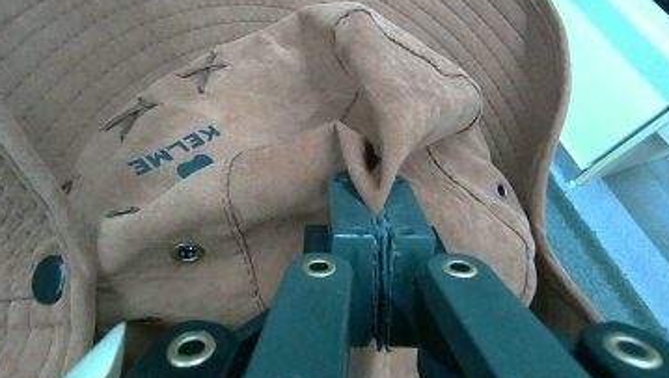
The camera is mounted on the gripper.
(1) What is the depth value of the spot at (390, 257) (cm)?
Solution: 8.1 cm, roughly.
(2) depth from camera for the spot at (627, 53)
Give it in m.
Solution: Close to 1.170 m.
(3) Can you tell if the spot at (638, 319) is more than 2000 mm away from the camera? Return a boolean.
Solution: false
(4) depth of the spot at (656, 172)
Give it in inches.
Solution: It's about 62.9 in away.
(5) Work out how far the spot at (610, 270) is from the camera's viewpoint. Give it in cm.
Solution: 131.2 cm from the camera.
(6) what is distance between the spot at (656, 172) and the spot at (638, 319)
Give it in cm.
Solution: About 67.4 cm.
